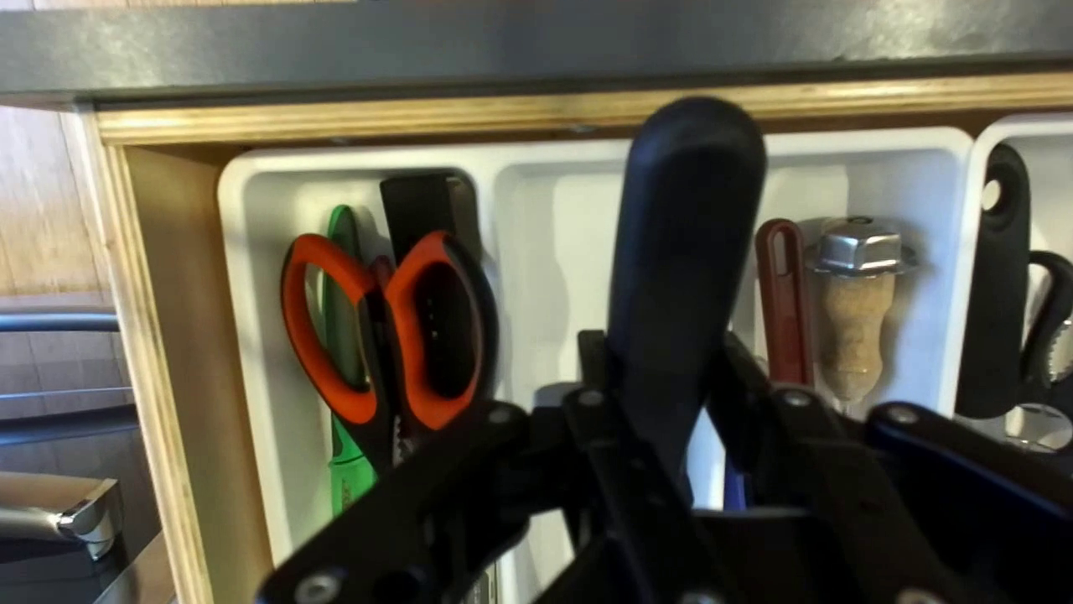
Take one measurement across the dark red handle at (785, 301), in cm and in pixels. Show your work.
Real size ≈ 1.8 cm
Opposite edges: (761, 304), (803, 300)
Size in pixels = sqrt((803 - 761)^2 + (304 - 300)^2) = 42 px
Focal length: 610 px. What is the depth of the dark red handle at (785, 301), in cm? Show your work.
Depth = focal length * real size / size in pixels = 610 * 1.8 / 42 = 26.1 cm
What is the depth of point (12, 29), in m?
0.16
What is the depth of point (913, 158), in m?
0.25
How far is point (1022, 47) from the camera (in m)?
0.16
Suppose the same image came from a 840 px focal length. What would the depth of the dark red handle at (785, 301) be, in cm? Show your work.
Depth = focal length * real size / size in pixels = 840 * 1.8 / 42 = 36.0 cm
